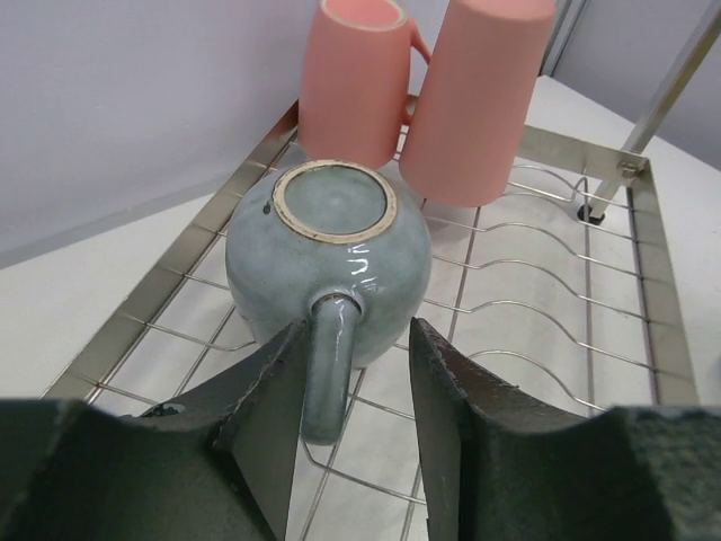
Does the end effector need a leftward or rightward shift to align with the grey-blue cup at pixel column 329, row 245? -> Left.
